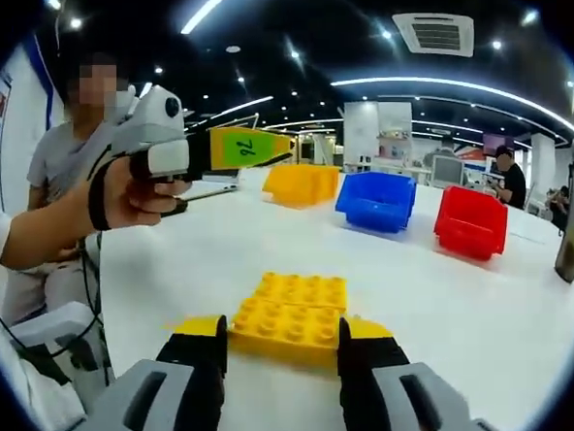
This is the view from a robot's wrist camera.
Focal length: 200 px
I'd like to know how much farther the point at 193,155 is than the block plate near 290,315 from where the camera is. Use a full sentence. -> From the camera, the point at 193,155 is more distant than the block plate near 290,315 by 2.5cm.
Guess how far the point at 332,343 is from the lens. Use a full sentence. -> Relative to the camera, the point at 332,343 sits at a depth of 8.6cm.
What's the distance from my viewpoint to the point at 207,336? Use a full sentence. -> In this image, the depth of the point at 207,336 is roughly 7.6cm.
the point at 270,89 vs the point at 243,156, which is further away
Use a full sentence. -> Measured from the camera, the farther of the point at 270,89 and the point at 243,156 is the point at 270,89.
Where along the depth axis is the point at 224,62, counting from the camera? Use a full sentence. -> The distance from the camera to the point at 224,62 is 274.4cm.
